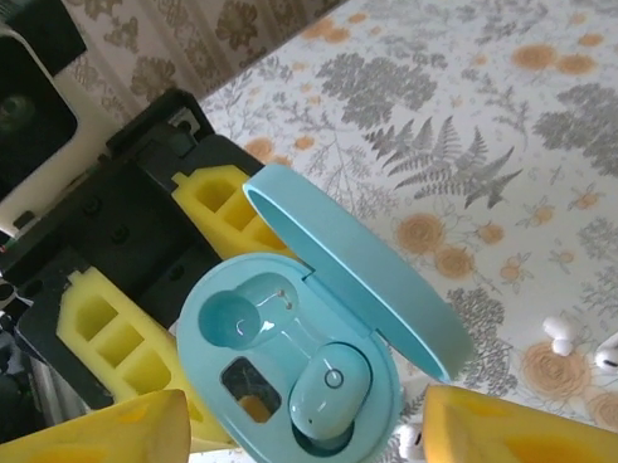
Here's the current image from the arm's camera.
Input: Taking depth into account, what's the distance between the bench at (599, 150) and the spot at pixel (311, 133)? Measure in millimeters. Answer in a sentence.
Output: The Euclidean distance from the bench at (599, 150) to the spot at pixel (311, 133) measures 275 millimeters.
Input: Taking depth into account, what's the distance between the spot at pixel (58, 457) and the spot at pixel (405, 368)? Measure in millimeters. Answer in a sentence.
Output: The Euclidean distance from the spot at pixel (58, 457) to the spot at pixel (405, 368) measures 318 millimeters.
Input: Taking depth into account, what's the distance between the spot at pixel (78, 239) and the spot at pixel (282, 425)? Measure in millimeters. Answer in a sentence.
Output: The Euclidean distance from the spot at pixel (78, 239) to the spot at pixel (282, 425) measures 84 millimeters.
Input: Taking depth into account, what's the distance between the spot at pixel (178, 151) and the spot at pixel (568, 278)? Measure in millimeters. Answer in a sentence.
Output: The Euclidean distance from the spot at pixel (178, 151) to the spot at pixel (568, 278) measures 319 millimeters.
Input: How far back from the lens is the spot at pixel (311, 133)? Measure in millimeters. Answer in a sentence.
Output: The spot at pixel (311, 133) sits 537 millimeters from the camera.
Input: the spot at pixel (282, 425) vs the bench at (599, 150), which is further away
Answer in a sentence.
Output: Of the spot at pixel (282, 425) and the bench at (599, 150), the one with the larger depth is the bench at (599, 150).
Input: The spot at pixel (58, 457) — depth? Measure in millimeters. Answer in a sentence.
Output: From where the picture was taken, the spot at pixel (58, 457) is about 71 millimeters away.
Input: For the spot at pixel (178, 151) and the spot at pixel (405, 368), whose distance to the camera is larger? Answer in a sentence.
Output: In terms of distance to the camera, between the spot at pixel (178, 151) and the spot at pixel (405, 368) the larger belongs to the spot at pixel (405, 368).
